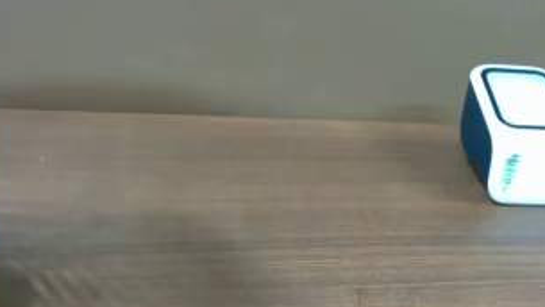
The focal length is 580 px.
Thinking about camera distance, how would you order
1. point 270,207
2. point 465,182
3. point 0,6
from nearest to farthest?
1. point 270,207
2. point 465,182
3. point 0,6

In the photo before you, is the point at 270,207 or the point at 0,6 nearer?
the point at 270,207

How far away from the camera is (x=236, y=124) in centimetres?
61.3

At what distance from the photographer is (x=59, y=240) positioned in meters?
0.422

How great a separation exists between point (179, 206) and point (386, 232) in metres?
0.165

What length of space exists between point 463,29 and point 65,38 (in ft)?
1.315

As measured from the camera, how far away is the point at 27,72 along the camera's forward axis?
614 mm

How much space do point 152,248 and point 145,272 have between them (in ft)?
0.084

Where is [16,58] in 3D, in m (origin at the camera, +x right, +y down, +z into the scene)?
(-0.252, -0.094, 0.607)

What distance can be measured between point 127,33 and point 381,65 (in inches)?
10.18

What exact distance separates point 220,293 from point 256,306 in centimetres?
2.6

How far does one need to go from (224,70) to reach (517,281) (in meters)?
0.359

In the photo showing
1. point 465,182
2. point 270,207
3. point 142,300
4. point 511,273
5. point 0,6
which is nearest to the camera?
point 142,300

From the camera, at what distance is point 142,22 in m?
0.591

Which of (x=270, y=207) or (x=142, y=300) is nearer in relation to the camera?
(x=142, y=300)

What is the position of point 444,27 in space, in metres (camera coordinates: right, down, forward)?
(0.178, -0.130, 0.593)

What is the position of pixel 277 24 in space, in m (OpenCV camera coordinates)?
(0.007, -0.129, 0.592)

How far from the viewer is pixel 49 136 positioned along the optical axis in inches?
22.48

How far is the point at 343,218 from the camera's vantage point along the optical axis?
1.503 ft

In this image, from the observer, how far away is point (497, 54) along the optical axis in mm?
606

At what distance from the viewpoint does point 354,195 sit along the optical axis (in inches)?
19.30

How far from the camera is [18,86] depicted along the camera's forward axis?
2.039 feet

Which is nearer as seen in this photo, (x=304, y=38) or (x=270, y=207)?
(x=270, y=207)
